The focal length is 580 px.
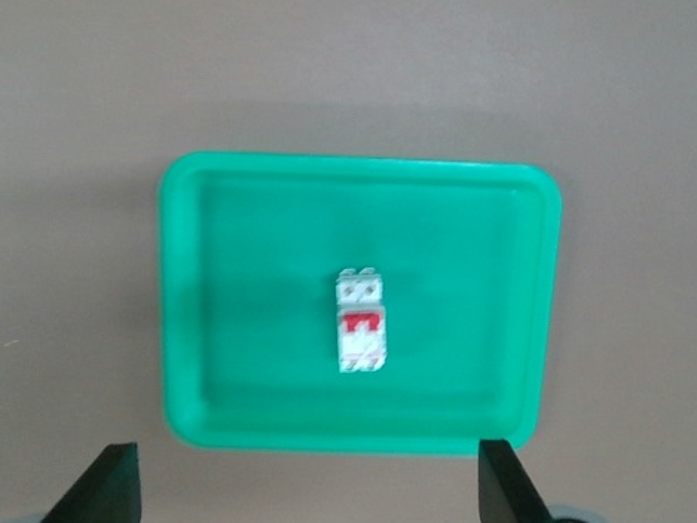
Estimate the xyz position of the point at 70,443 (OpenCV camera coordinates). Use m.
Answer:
(-0.264, 0.173, 0.547)

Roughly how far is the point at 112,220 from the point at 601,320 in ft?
1.465

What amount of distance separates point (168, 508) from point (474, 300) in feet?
1.173

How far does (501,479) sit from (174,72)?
1.436 feet

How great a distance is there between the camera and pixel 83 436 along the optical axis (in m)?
0.546

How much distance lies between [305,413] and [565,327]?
0.252 m

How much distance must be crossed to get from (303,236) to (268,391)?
0.150m

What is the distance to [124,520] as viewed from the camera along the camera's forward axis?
14.1 centimetres

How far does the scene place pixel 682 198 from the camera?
0.501 meters

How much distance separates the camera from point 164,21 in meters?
0.461

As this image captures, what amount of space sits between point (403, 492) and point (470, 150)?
33.2 cm

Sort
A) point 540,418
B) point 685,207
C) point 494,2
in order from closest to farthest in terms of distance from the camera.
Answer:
point 494,2, point 685,207, point 540,418

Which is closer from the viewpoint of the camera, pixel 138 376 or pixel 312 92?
pixel 312 92

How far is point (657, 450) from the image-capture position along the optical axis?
557 mm

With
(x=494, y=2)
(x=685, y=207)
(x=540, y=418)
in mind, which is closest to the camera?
(x=494, y=2)

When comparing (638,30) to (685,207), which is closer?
(638,30)

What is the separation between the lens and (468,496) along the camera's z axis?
1.857 feet

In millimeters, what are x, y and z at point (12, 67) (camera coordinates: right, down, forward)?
(-279, -161, 468)

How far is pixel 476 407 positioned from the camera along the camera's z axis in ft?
1.784

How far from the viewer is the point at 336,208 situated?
500 mm

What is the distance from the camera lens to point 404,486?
563mm

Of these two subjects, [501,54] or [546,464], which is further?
[546,464]

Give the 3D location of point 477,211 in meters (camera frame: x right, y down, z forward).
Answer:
(0.113, -0.044, 0.501)
